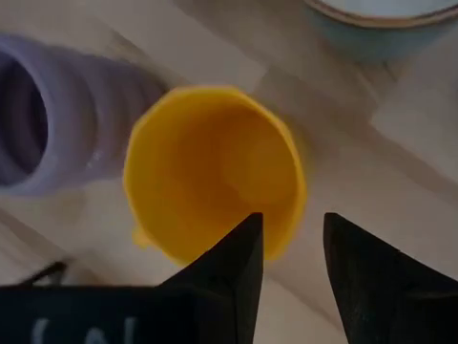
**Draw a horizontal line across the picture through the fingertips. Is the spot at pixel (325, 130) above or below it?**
above

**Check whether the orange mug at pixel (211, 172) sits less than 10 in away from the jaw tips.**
yes

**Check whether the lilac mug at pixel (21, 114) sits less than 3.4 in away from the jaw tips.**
no

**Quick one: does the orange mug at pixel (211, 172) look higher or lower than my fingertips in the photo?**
higher

